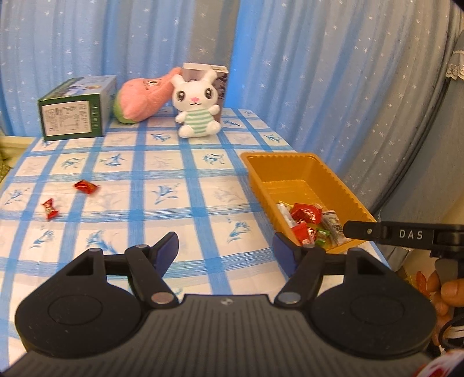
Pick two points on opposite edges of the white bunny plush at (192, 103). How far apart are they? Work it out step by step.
Actual span ~ 11.8 cm
Opposite edges: (173, 105), (216, 102)
Span in pixels = sqrt((216 - 173)**2 + (105 - 102)**2) = 43 px
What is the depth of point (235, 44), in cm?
72.5
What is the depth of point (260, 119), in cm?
81.9
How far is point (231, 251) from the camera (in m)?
0.340
